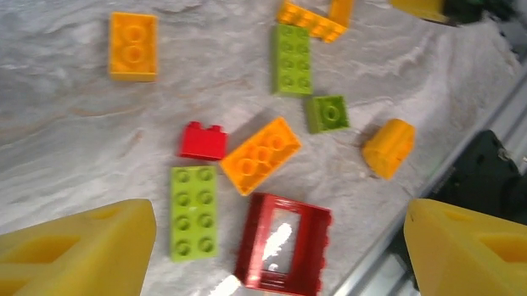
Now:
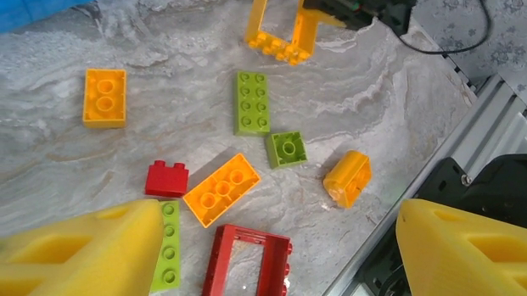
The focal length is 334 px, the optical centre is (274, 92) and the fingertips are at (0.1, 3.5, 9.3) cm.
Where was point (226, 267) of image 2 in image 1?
[262, 237]
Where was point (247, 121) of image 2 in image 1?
[288, 81]
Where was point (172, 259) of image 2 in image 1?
[209, 227]
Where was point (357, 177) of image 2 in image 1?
[400, 148]
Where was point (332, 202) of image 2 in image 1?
[370, 171]
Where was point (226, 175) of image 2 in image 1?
[265, 140]
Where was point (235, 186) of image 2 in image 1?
[274, 152]
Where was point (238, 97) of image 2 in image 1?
[277, 53]
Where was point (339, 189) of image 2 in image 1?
[380, 159]
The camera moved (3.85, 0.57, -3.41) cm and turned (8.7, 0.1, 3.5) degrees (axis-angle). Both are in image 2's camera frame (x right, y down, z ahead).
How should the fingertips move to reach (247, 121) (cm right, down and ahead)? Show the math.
Match in image 1: (288, 81)
Lens distortion: small
With the camera's turn undone = (288, 81) rotated by (-8.7, -0.1, -3.5) degrees = (288, 131)
Disparity in x = 288 - 247 = 41 px
Pixels from centre = 288 - 274 = 14 px
Depth = (focal length · move right - pixels from centre · move ahead) / disparity = (334 · 3.85 - 14 · (-3.41)) / 41 = (1285.9 - (-47.74)) / 41 = 1333.64 / 41 = 32.5 cm
Right of the camera = (x - centre x) · depth / focal length = (247 - 274) · 32.5 / 334 = -2.6 cm
Down from the camera = (y - centre y) · depth / focal length = (121 - 92) · 32.5 / 334 = 2.8 cm
From the fingertips = (right, down, depth) - fingertips = (-2.6, 2.8, 32.5) - (0.1, 3.5, 9.3) = (-2.7, -0.7, 23.2) cm
Between the fingers? no
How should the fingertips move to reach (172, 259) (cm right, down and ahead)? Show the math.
Match in image 1: (209, 227)
Lens distortion: small
With the camera's turn undone = (209, 227) rotated by (-8.7, -0.1, -3.5) degrees = (214, 295)
Disparity in x = 214 - 172 = 42 px
Pixels from centre = 214 - 274 = -60 px
Depth = (focal length · move right - pixels from centre · move ahead) / disparity = (334 · 3.85 - (-60) · (-3.41)) / 42 = (1285.9 - 204.6) / 42 = 1081.3 / 42 = 25.7 cm
Right of the camera = (x - centre x) · depth / focal length = (172 - 274) · 25.7 / 334 = -7.8 cm
Down from the camera = (y - centre y) · depth / focal length = (259 - 92) · 25.7 / 334 = 12.8 cm
From the fingertips = (right, down, depth) - fingertips = (-7.8, 12.8, 25.7) - (0.1, 3.5, 9.3) = (-7.9, 9.3, 16.4) cm
Between the fingers? no
